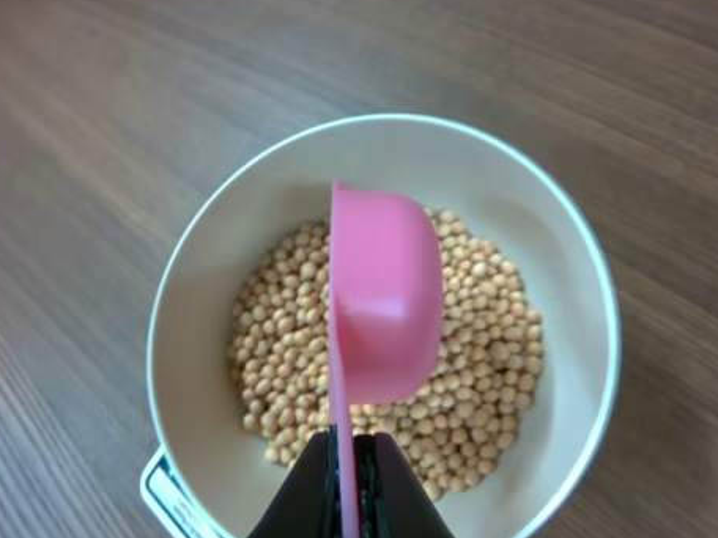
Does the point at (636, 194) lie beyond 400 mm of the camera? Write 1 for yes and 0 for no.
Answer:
0
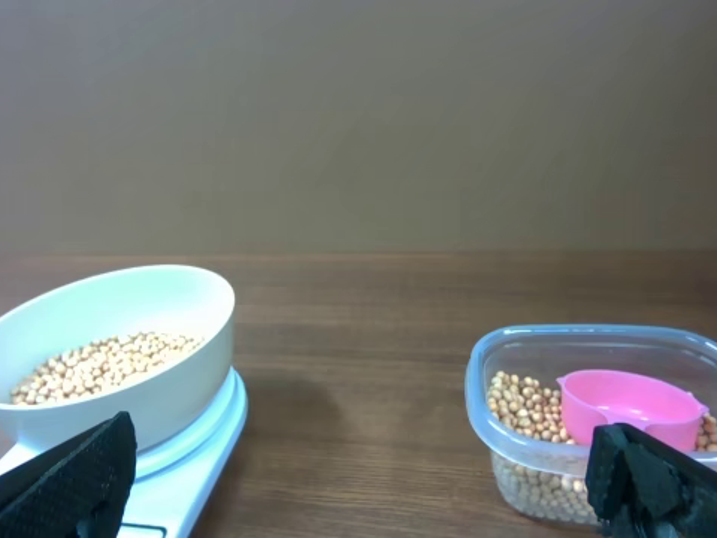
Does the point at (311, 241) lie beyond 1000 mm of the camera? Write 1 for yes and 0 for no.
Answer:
0
